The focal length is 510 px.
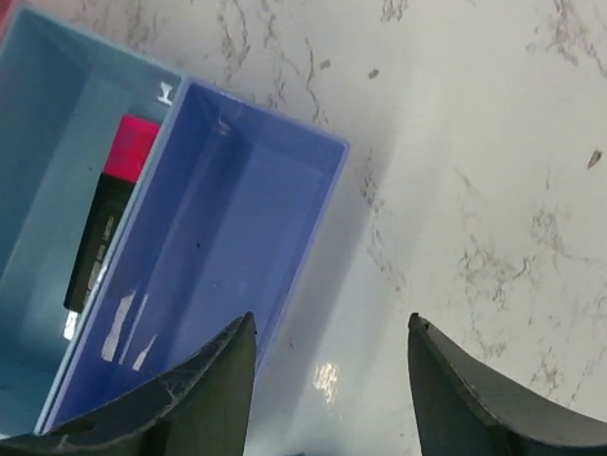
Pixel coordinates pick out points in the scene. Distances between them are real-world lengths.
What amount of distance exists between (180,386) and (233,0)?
0.257 m

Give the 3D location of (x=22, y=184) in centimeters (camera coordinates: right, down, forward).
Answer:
(-14.2, -2.2, 26.7)

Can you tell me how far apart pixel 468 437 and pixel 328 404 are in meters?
0.213

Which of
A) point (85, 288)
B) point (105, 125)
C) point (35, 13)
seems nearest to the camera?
point (35, 13)

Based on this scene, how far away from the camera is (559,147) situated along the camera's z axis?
29.4 centimetres

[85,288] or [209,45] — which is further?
[209,45]

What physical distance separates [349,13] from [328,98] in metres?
0.052

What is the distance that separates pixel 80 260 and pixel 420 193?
0.187 metres

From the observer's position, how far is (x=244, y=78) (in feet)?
0.959

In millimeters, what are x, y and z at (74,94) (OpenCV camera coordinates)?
(-121, -70, 280)

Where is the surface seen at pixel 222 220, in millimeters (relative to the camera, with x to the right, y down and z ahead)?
(-44, -4, 283)

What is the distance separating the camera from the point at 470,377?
0.303 ft

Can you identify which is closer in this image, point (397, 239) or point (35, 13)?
point (35, 13)

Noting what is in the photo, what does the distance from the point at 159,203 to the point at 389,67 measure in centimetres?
15.2

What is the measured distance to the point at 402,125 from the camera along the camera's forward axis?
0.959ft

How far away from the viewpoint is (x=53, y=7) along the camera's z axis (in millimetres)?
293

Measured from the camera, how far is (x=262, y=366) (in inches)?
10.71

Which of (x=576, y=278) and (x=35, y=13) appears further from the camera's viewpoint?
(x=576, y=278)

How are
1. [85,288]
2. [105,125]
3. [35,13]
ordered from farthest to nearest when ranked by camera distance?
[105,125] → [85,288] → [35,13]

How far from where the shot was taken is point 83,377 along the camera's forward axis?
8.76 inches

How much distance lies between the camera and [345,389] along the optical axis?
280mm

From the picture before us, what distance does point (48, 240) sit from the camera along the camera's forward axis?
28.2 cm

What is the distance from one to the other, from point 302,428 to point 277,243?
10.5 centimetres
